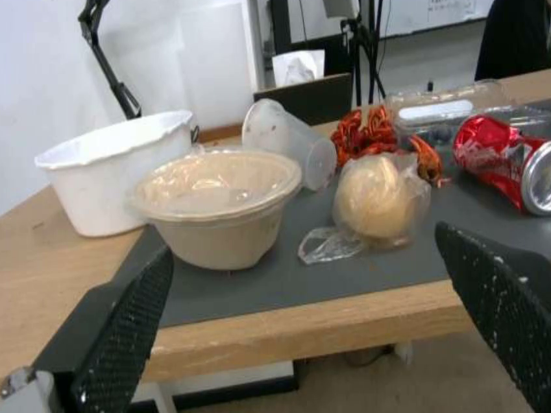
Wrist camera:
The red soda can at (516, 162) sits 31.4 cm from the camera.
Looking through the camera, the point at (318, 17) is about 246.8 cm away.
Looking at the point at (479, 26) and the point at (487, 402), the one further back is the point at (479, 26).
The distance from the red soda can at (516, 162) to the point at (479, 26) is 288.1 cm.
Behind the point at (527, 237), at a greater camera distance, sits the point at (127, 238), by 14.5 cm.
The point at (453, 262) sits 10.7 cm from the camera.
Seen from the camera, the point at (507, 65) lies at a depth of 163.1 cm.
